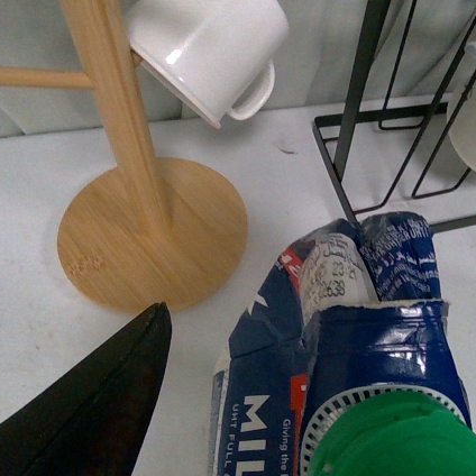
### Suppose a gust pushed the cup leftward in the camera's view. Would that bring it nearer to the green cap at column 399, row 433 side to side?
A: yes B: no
B

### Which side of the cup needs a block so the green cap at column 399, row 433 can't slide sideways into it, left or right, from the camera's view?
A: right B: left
A

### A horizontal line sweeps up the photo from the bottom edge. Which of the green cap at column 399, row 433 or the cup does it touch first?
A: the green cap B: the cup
A

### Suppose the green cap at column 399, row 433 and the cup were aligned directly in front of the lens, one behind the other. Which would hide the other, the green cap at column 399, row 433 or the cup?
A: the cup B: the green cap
B

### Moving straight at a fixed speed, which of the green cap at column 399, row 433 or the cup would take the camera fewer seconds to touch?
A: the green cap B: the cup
A

